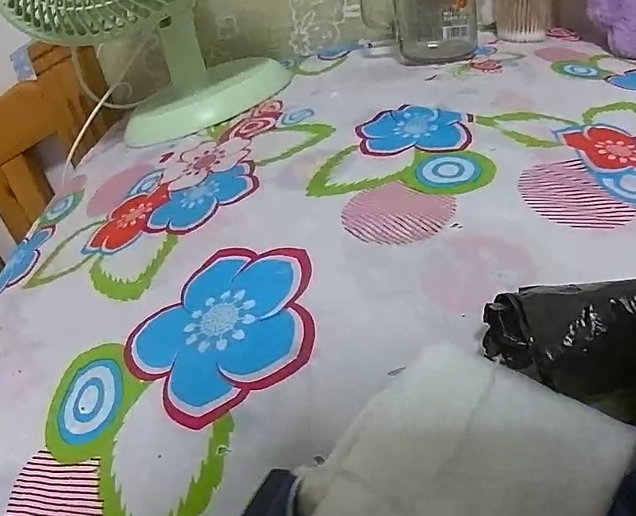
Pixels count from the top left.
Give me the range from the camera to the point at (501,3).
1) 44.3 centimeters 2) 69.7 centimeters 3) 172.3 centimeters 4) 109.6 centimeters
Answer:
1)
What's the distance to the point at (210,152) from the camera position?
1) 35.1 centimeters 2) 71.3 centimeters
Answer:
1)
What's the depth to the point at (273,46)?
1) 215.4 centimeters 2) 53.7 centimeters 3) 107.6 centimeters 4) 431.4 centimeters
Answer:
2)
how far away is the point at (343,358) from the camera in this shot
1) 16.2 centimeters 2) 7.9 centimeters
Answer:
1)
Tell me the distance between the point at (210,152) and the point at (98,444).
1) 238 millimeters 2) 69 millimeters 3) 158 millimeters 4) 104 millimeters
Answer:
1)
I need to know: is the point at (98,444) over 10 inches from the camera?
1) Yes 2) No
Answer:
2)
